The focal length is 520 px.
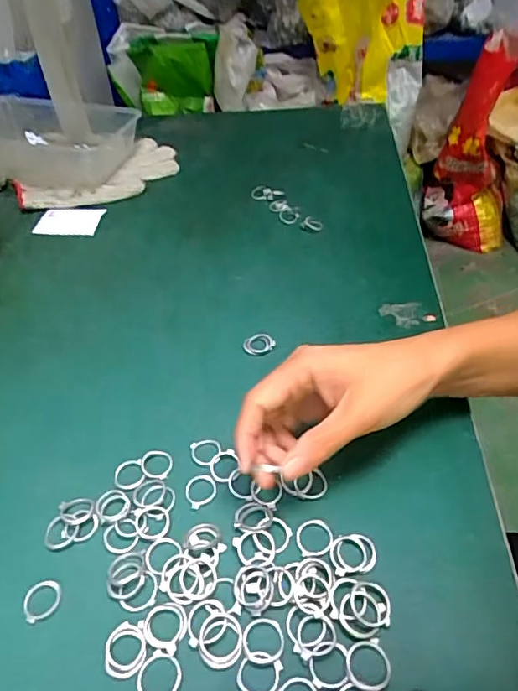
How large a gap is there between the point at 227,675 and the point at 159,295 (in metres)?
0.32

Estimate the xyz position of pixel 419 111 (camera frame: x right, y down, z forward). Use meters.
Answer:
(0.467, -0.680, 1.507)

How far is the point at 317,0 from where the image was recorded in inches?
50.02

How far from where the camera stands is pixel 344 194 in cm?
57.5

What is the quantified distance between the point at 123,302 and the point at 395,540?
1.023ft

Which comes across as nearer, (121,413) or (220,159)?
(121,413)

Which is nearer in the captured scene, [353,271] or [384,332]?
[384,332]

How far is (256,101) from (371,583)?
1.48m

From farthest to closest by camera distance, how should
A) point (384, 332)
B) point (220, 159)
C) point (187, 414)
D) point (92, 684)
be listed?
1. point (220, 159)
2. point (384, 332)
3. point (187, 414)
4. point (92, 684)

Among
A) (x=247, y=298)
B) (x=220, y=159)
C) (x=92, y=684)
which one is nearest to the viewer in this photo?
(x=92, y=684)

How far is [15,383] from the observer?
1.397ft

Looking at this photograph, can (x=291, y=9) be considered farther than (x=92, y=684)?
Yes

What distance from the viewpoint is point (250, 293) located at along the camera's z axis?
0.48 meters

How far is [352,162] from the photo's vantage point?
0.63 m

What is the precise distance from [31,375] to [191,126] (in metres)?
0.49

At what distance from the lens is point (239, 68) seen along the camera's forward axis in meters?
1.43

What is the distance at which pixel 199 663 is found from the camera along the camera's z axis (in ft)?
0.87

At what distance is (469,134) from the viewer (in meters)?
1.40

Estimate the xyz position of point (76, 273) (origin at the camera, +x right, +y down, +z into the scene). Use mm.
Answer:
(-182, -72, 518)

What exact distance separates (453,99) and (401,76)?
293 mm

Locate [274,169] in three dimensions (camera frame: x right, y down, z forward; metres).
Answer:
(0.019, -0.211, 0.623)

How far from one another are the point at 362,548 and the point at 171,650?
0.386 feet

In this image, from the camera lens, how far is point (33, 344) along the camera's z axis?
1.508ft
